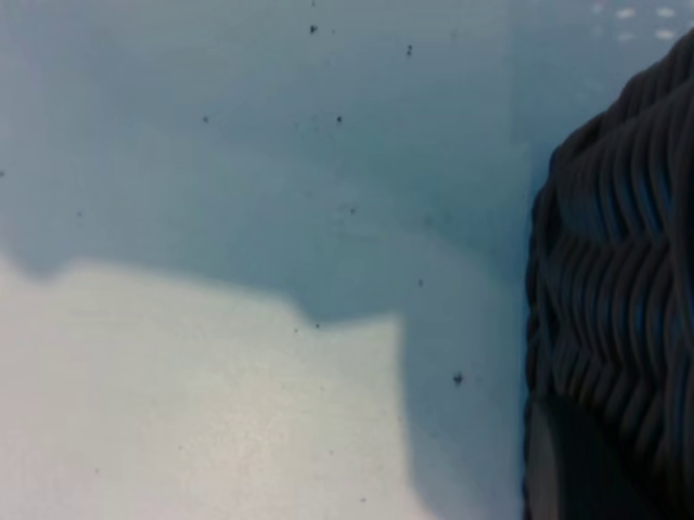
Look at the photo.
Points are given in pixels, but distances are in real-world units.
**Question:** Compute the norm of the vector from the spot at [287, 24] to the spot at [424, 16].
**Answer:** 3.0 centimeters

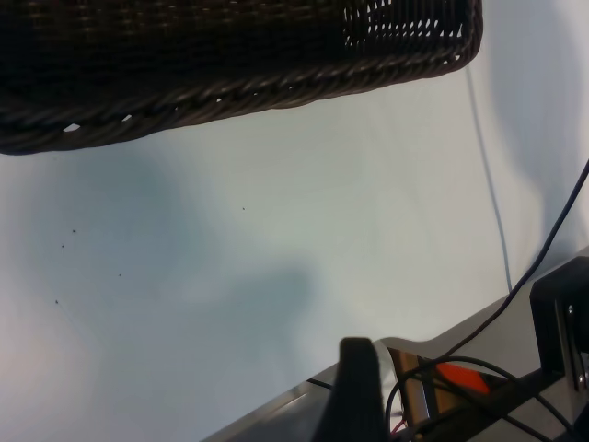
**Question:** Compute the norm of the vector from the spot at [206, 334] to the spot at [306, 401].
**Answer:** 23.1 centimeters

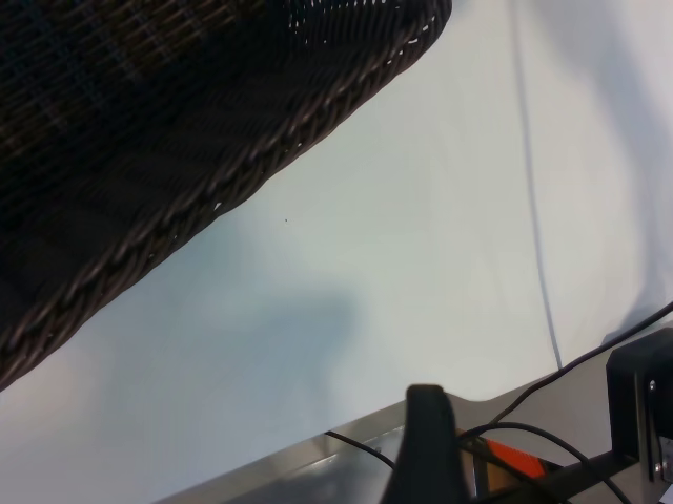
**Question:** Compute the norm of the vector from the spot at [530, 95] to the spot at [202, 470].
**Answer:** 31.7 centimeters

